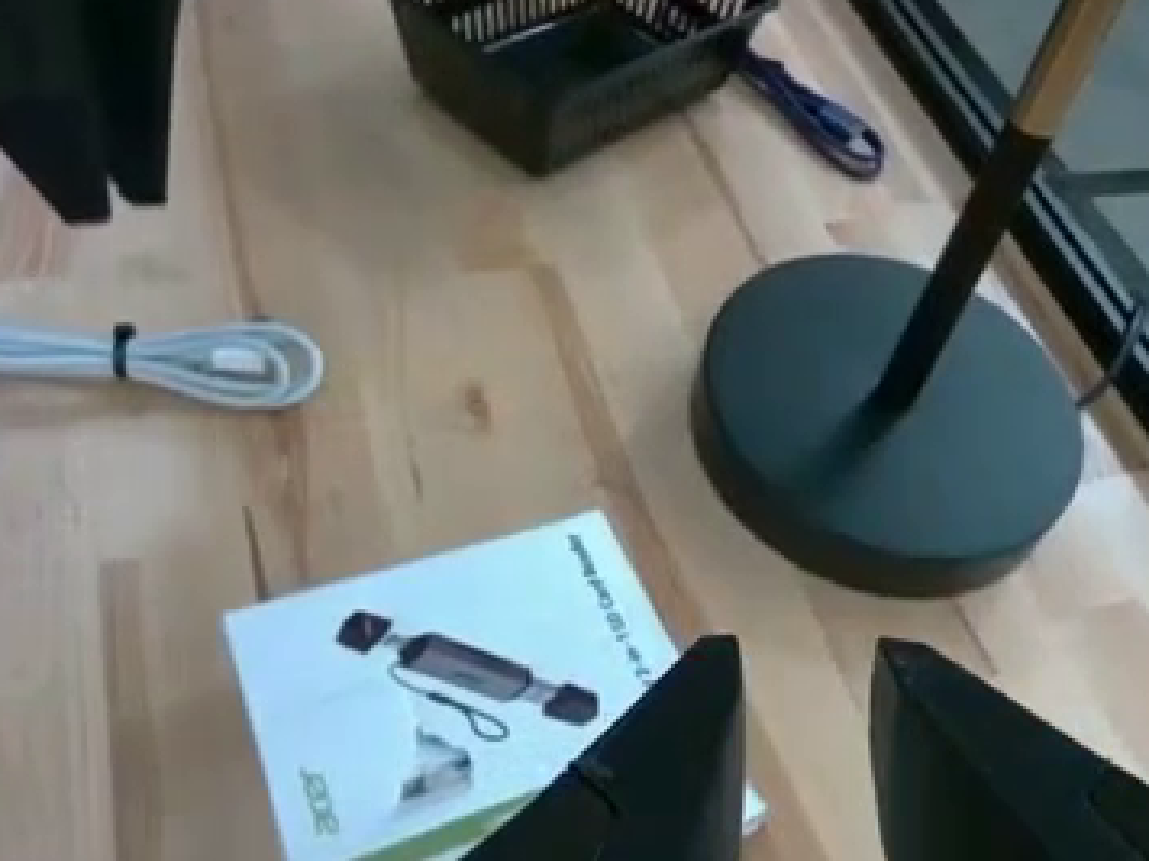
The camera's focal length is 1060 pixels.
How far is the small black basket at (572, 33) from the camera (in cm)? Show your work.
True size ≈ 15.5 cm
Edge pixels: (408, 56), (740, 56)
Apparent size = 740 - 408 = 332 px
Depth = focal length * true size / apparent size = 1060 * 15.5 / 332 = 49.5 cm
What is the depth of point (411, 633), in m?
0.297
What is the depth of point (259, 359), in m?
0.361
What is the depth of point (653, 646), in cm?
31.1
